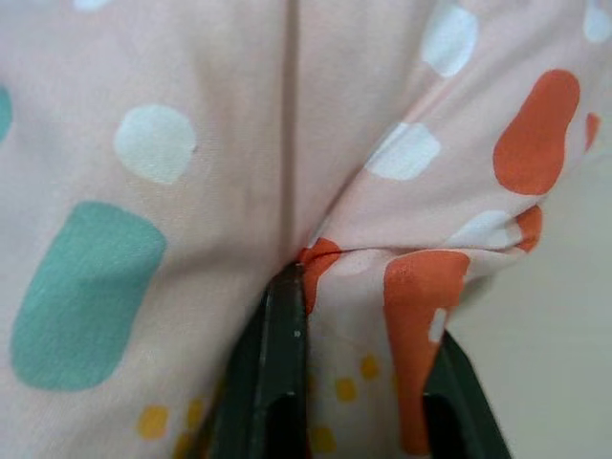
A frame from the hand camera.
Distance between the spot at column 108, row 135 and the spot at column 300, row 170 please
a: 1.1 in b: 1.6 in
b
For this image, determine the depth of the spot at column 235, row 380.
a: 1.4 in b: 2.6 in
b
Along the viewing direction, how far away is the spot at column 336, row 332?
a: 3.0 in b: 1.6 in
a
